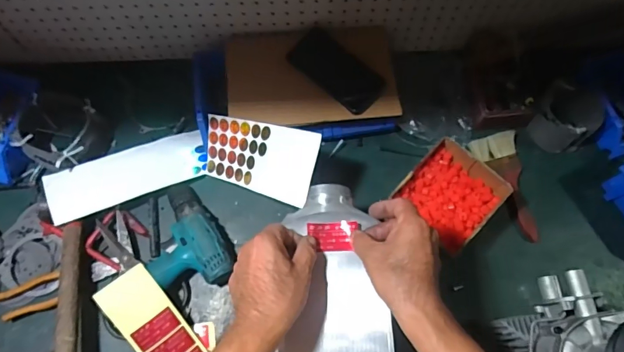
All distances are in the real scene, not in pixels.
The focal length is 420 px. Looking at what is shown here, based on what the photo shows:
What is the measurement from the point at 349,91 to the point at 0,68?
0.59m

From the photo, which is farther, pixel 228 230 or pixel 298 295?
pixel 228 230

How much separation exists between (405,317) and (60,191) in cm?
58.7

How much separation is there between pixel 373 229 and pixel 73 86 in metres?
0.63

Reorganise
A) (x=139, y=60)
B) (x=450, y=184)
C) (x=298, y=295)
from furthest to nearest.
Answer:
1. (x=139, y=60)
2. (x=450, y=184)
3. (x=298, y=295)

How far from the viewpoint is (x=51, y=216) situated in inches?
26.09

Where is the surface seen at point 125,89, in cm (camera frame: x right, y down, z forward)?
(-35.5, -16.5, 80.9)

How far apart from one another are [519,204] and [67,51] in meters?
0.87

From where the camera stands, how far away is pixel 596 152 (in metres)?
0.77

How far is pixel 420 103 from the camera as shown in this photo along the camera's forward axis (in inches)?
31.90

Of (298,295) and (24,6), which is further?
(24,6)

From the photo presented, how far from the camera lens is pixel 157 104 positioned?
0.87 meters

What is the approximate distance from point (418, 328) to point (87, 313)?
53.5 centimetres

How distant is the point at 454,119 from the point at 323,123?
0.877 feet

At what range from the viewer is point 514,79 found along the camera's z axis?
30.64 inches

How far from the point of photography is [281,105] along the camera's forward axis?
72.3 centimetres

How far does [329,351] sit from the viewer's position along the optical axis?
0.47m

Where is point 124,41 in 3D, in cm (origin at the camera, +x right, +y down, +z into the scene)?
(-34.5, -24.8, 78.2)

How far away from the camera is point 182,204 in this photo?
27.33 inches

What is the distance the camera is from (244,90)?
723 millimetres

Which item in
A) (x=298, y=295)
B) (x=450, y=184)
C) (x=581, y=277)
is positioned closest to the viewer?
(x=298, y=295)

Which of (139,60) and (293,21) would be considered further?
(139,60)

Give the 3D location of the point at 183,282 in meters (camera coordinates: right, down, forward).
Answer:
(-0.208, 0.173, 0.690)
